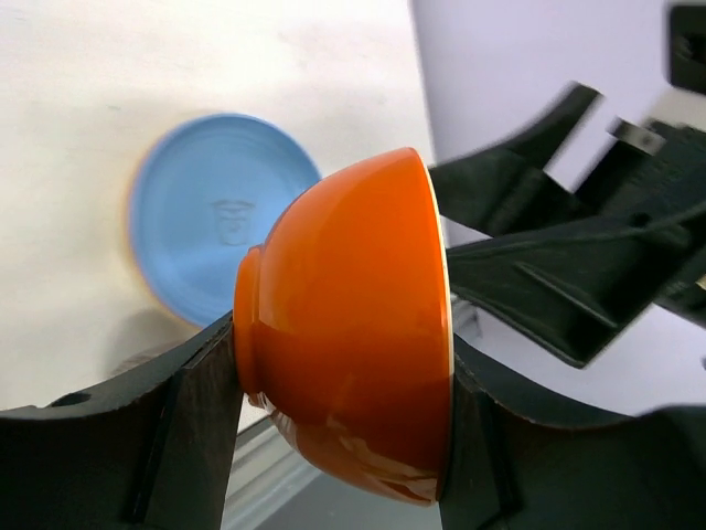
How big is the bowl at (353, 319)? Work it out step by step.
Real span ≈ 8.7 cm
Edge pixels: (335, 173), (350, 482)
Span in the image = √((350 − 335)² + (482 − 173)²) = 309 px
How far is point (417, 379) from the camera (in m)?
0.099
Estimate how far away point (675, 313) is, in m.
0.235
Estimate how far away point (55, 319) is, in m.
0.322
